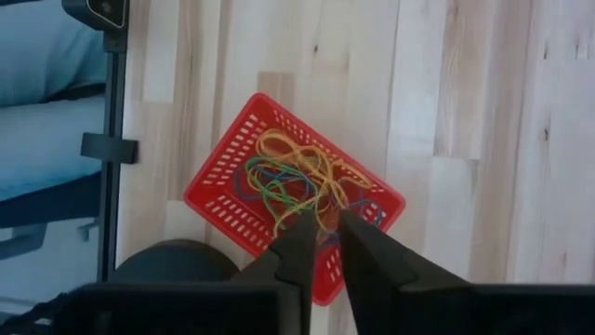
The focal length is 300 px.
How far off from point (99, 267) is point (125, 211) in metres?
0.070

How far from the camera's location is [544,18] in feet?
0.920

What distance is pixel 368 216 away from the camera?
26.4 cm

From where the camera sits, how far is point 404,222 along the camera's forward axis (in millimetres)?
298

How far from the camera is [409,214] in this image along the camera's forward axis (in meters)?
0.298

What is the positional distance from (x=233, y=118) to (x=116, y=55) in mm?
143

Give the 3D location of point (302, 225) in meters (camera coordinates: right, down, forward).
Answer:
(0.001, 0.017, 0.092)

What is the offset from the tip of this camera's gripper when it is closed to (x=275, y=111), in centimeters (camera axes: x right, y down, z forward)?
(-3.0, -6.8, 14.7)

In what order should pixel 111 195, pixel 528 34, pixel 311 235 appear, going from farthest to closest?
pixel 111 195
pixel 528 34
pixel 311 235

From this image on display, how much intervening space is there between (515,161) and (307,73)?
21.9cm

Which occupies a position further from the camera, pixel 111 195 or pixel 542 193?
pixel 111 195

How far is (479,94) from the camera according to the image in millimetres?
288

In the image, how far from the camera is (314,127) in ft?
0.990

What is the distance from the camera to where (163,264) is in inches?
11.46

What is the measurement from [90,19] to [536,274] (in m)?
0.487

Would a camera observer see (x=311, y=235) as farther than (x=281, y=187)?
No

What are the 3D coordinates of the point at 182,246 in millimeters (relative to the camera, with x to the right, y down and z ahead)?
(-114, 75, 295)

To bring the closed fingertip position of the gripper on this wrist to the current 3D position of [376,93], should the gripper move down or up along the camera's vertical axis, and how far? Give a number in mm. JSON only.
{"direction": "up", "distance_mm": 93}

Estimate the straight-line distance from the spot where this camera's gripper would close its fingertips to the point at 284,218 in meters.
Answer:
0.188

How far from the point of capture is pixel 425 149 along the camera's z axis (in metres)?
0.294

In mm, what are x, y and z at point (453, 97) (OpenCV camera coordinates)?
(150, -70, 290)

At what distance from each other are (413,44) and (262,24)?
0.491ft

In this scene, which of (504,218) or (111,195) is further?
(111,195)

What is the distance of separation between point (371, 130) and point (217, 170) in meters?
0.153

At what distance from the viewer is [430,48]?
0.290 metres

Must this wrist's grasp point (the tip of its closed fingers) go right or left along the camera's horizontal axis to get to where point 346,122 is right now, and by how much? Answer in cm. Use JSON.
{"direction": "right", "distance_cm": 3.7}

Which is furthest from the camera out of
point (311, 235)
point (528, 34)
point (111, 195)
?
point (111, 195)
